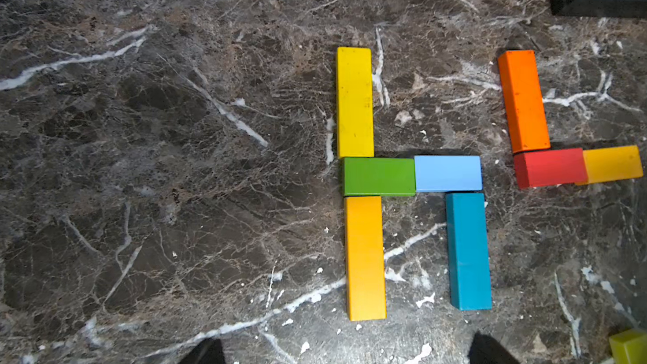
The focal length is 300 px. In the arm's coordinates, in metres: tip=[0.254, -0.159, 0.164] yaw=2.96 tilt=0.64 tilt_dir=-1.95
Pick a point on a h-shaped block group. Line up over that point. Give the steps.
H-shaped block group: pixel (378, 177)
Spot straight below the gripper: (316, 278)
Offset right in the picture: about 0.050 m
Offset up in the picture: about 0.077 m
Picture right, in the arm's axes = (cos(yaw), sin(yaw)) = (cos(2.96), sin(2.96)) = (-0.984, 0.181)
Picture up, in the arm's axes = (-sin(yaw), cos(yaw)) = (-0.181, -0.984)
Move = offset right * picture right + offset up * picture up = 0.050 * (-0.984, 0.181) + 0.077 * (-0.181, -0.984) = (-0.063, -0.067) m
New position = tip + move = (0.254, -0.159) + (-0.063, -0.067) = (0.191, -0.226) m
Length of the move = sqrt((-0.063)^2 + (-0.067)^2) = 0.092 m
Lined up to begin with (within 0.02 m)? 0.092 >= 0.02, so no
